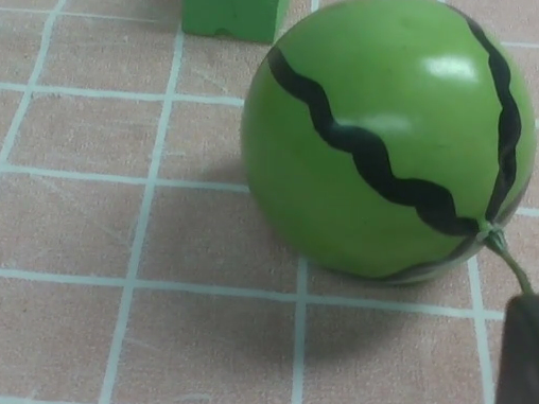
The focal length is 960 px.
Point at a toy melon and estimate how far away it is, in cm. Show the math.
Pixel: (389, 137)
Edges: (244, 103), (530, 169)
Size in pixels = √((530 - 244)² + (169 - 103)²) = 294 px
Real size ≈ 7.4 cm
Distance = focal length · real size / size in pixels = 960 · 7.4 / 294 = 24.2 cm
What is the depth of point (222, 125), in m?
0.32
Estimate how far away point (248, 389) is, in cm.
24.8
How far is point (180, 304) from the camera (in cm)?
26.7
